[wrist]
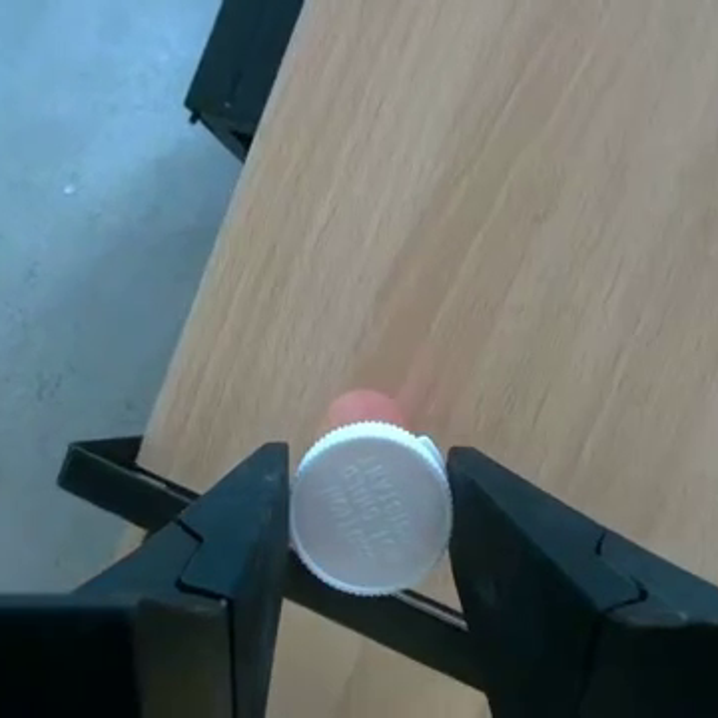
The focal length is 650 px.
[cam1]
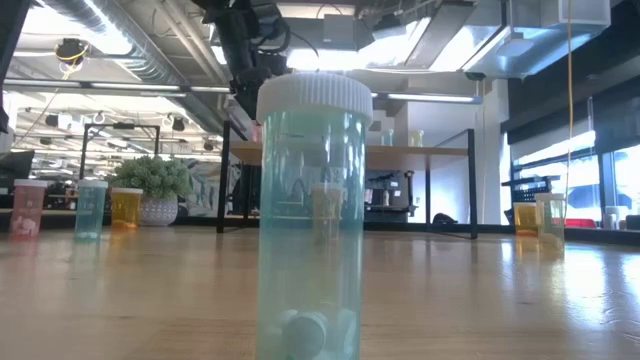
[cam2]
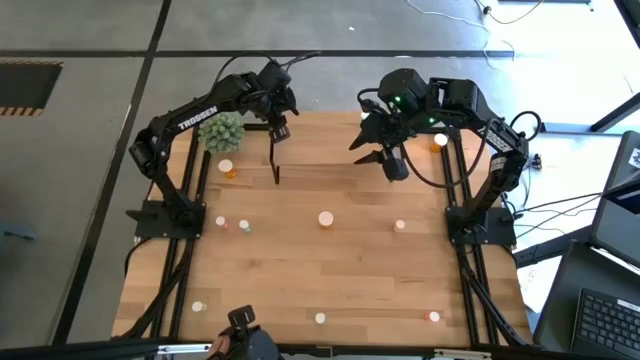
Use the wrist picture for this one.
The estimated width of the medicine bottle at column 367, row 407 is 24 mm.
